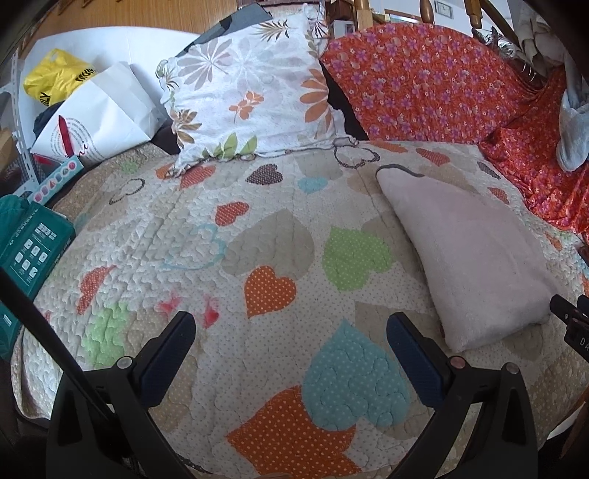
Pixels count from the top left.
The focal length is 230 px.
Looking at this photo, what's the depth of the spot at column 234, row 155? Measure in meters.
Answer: Roughly 0.471 m
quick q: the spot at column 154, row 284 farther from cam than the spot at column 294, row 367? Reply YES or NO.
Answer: YES
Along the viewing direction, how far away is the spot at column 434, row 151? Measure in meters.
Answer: Roughly 0.448 m
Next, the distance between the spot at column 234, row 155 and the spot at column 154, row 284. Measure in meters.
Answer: Roughly 0.345 m
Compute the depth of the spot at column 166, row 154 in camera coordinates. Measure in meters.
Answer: Roughly 0.608 m
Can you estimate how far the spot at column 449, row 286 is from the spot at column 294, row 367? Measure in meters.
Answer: Roughly 0.146 m
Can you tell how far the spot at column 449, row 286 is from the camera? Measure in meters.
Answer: Roughly 0.156 m
